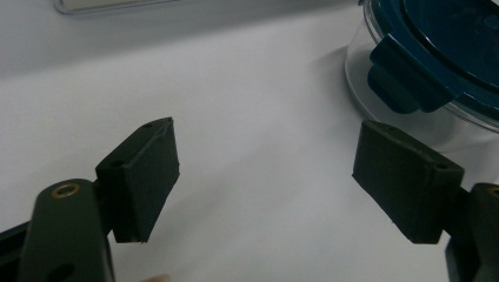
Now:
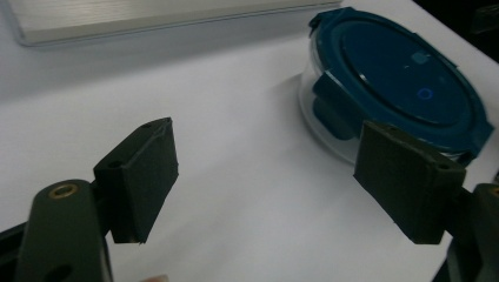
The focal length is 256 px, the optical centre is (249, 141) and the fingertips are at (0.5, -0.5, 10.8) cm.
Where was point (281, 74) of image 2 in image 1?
[324, 46]
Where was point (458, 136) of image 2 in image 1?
out of view
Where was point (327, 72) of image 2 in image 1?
[390, 35]
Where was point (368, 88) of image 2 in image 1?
[435, 52]
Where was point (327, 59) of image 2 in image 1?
[389, 21]
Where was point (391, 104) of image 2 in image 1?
[463, 70]
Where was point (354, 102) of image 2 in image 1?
[421, 68]
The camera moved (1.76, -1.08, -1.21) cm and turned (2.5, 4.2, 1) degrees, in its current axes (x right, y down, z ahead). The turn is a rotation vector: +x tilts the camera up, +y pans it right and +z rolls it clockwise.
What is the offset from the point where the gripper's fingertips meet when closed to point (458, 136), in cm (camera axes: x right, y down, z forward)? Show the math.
Same point in image 1: out of view, so can't triangulate
Estimated depth ≈ 16.9 cm
Right of the camera = (x - centre x) * depth / focal length = (458 - 249) * 16.9 / 256 = 13.8 cm
Down from the camera = (y - centre y) * depth / focal length = (136 - 141) * 16.9 / 256 = -0.3 cm
Offset = (right, down, depth) - fingertips = (13.8, -0.3, 16.9) - (0.5, -0.5, 10.8) = (13.3, 0.2, 6.1) cm
Would the fingertips close on that exact spot? no
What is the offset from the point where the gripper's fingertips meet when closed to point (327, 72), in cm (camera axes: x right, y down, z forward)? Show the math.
Same point in image 1: (390, 35)
Lens distortion: small
Without the rotation = (390, 35) rotated by (-2.5, -4.2, -1) degrees = (363, 49)
Shift in x = 363 - 327 = 36 px
Pixels from centre = 363 - 249 = 114 px
Depth = (focal length * move right - pixels from centre * move ahead) / shift = (256 * 1.76 - 114 * (-1.21)) / 36 = (450.56 - (-137.94)) / 36 = 588.5 / 36 = 16.3 cm
Right of the camera = (x - centre x) * depth / focal length = (327 - 249) * 16.3 / 256 = 5.0 cm
Down from the camera = (y - centre y) * depth / focal length = (72 - 141) * 16.3 / 256 = -4.4 cm
Offset = (right, down, depth) - fingertips = (5.0, -4.4, 16.3) - (0.5, -0.5, 10.8) = (4.5, -3.9, 5.5) cm
Would the fingertips close on that exact spot? no
